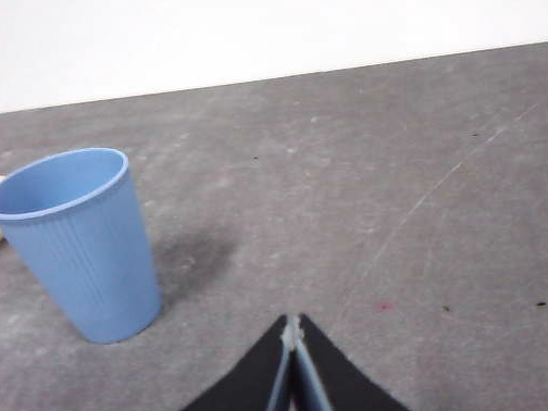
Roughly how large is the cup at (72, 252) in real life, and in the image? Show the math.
Physical span ~ 12.0 cm
Endpoints: (49, 157), (95, 342)
Span in pixels = sqrt((95 - 49)**2 + (342 - 157)**2) = 191 px
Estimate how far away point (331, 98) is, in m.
0.624
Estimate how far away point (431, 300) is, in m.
0.299
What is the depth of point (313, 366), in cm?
9.9
